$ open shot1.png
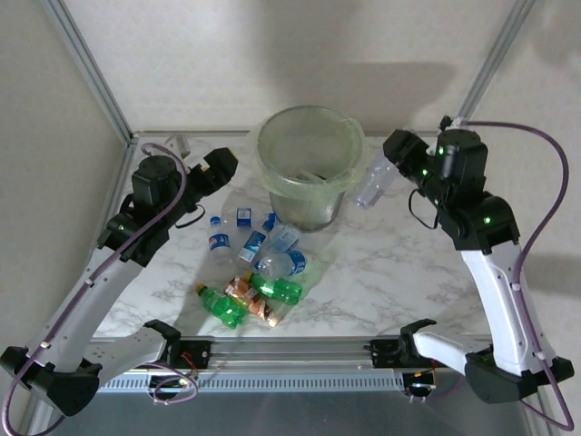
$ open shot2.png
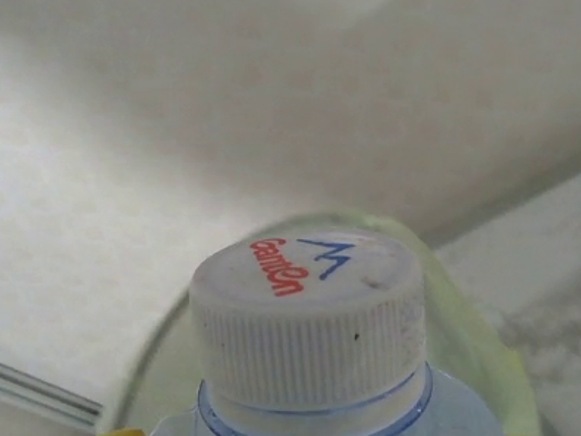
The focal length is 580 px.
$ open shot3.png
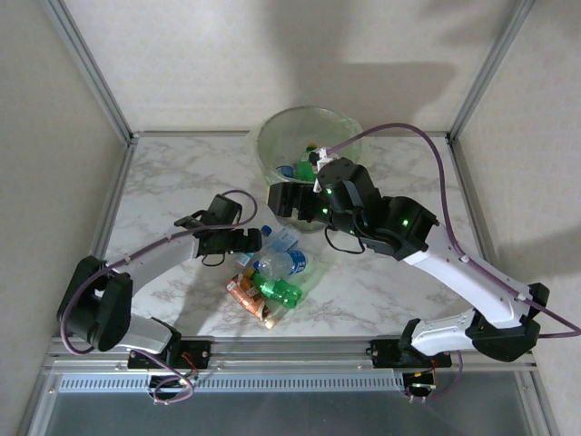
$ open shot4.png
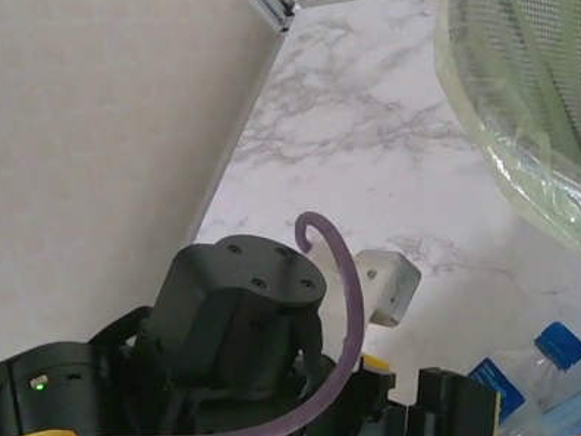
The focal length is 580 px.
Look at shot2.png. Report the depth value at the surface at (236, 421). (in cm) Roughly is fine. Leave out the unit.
8
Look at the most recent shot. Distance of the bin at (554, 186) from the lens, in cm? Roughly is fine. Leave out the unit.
19
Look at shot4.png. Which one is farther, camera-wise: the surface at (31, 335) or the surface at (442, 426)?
surface at (31, 335)
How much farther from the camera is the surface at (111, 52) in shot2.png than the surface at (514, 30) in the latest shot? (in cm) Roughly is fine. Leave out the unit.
25
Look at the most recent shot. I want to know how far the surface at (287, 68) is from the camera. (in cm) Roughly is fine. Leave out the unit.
80
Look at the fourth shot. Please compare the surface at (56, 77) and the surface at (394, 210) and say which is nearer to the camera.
surface at (394, 210)
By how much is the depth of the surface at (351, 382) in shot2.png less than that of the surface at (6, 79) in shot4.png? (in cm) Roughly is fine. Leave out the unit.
56
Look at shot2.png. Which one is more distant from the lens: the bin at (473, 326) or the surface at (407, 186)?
surface at (407, 186)
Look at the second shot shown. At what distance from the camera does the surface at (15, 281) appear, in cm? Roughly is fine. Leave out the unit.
76
